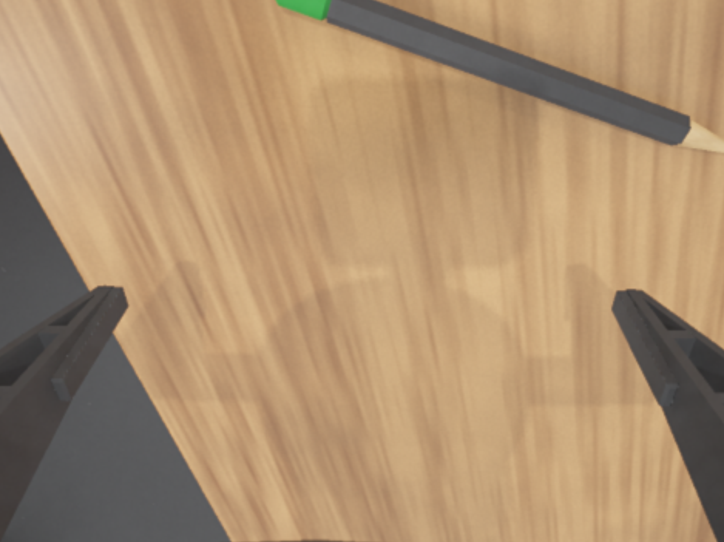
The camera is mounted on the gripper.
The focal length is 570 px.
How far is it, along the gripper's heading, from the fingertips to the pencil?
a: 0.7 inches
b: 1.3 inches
b
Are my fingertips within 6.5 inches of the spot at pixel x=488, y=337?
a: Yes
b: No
a
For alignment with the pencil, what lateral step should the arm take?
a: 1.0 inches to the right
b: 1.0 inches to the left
a
